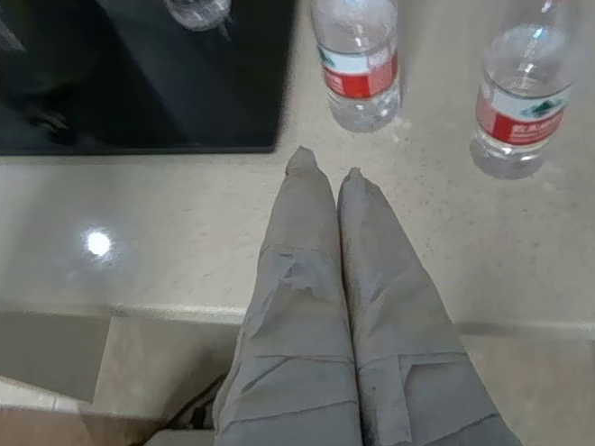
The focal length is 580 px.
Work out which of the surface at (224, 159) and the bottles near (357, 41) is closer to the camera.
Comparing the surface at (224, 159) with the bottles near (357, 41), the nearer to the camera is the bottles near (357, 41).

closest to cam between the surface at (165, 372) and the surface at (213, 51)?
Looking at the surface at (165, 372) and the surface at (213, 51), what sits nearer the lens is the surface at (213, 51).

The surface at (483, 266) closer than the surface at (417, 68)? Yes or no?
Yes

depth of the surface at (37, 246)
The z-distance from the camera to the surface at (37, 246) is 52.8 centimeters.

